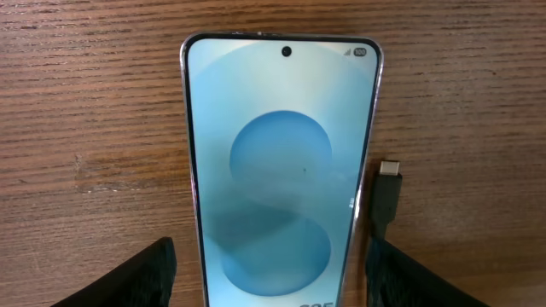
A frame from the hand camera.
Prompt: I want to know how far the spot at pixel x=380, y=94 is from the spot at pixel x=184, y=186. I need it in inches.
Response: 3.6 in

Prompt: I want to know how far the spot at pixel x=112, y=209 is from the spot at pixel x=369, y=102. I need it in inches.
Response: 4.5 in

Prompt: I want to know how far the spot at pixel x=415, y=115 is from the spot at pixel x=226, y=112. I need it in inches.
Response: 3.2 in

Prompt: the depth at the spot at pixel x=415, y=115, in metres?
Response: 0.120 m

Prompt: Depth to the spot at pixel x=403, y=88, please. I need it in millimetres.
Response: 115 mm

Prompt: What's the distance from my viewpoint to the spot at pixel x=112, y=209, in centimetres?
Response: 12.0 cm

